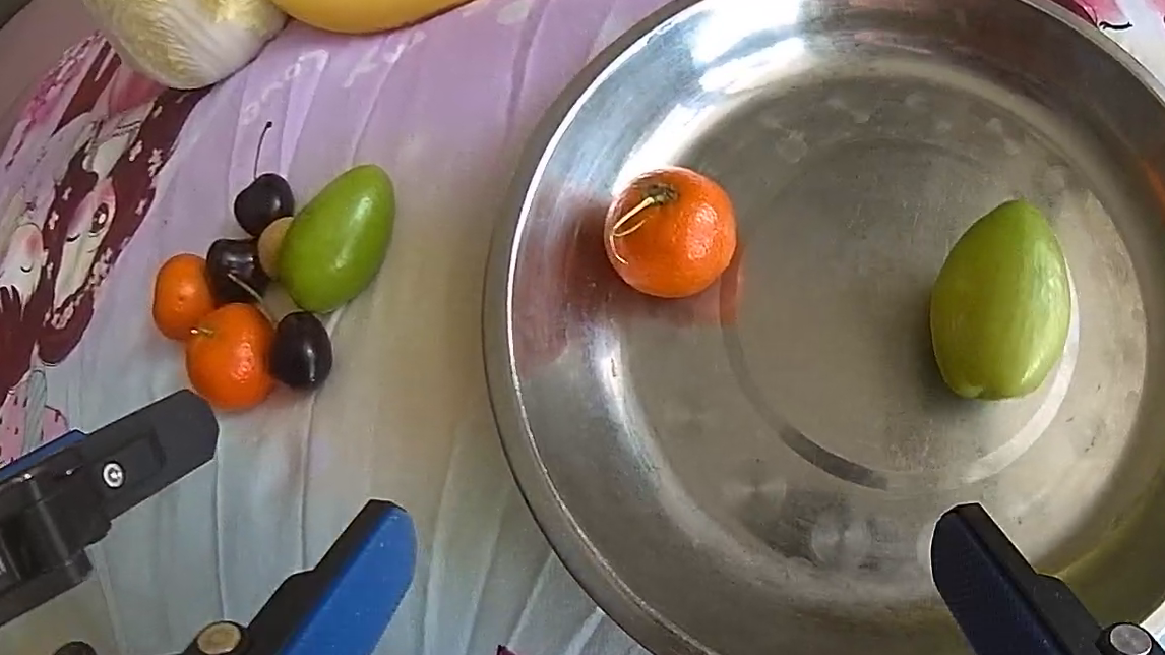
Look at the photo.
- If the orange tangerine at pixel column 673, row 232 is tapped gently on its right side as the camera sees it, so it shifts a bit, are the green oval fruit at pixel column 998, row 313 and the orange tangerine at pixel column 673, row 232 closer together or further apart afterwards?
- further apart
- Which way would a fan aimed from the green oval fruit at pixel column 998, row 313 at the orange tangerine at pixel column 673, row 232 push the air, left or right as seen by the camera?
- left
